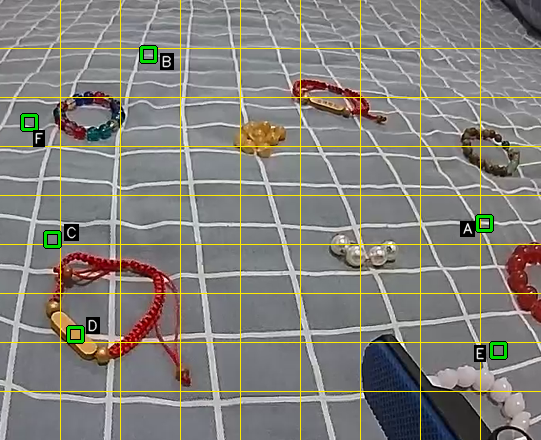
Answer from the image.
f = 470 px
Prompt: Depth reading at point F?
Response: Looking through the camera, point F is about 333 millimeters away.

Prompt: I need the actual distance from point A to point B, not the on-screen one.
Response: Point B lies at a distance from point A of about 358 millimeters.

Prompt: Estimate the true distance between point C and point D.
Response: Point C and point D sit about 68 millimeters from each other.

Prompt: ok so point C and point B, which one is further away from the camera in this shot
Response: Of the pair point C and point B, the one farther out is point B.

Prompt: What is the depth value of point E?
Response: The camera is separated from point E by 245 millimeters.

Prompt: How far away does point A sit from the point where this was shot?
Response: The camera's distance to point A comes out to 323 millimeters.

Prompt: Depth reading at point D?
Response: Point D has a depth from the camera of 211 millimeters.

